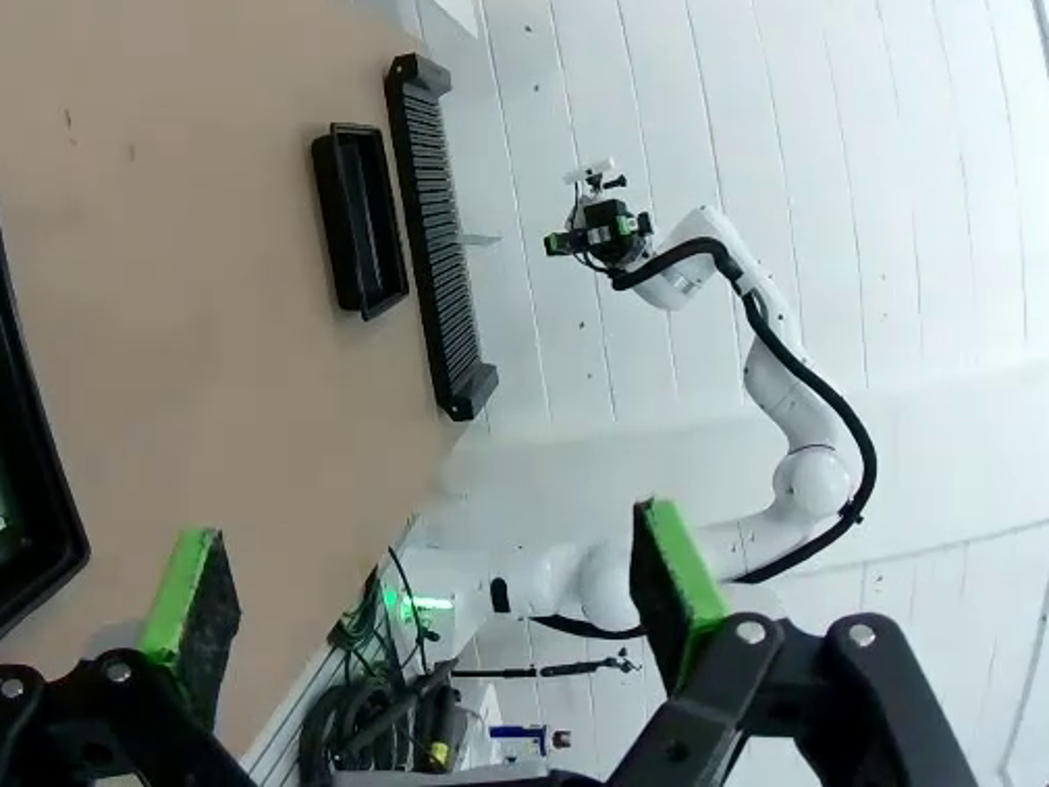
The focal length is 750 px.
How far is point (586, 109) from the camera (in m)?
2.02
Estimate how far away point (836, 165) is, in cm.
185.9
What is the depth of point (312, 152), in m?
0.68
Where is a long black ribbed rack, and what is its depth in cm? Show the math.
Pixel: (416, 82)
Edge pixels: (411, 54), (470, 419)
Size in pixels = √((470 - 411)² + (419 - 54)²) = 370 px
Actual size ≈ 47.4 cm
Distance from the camera = focal length · actual size / size in pixels = 750 · 47.4 / 370 = 96.1 cm
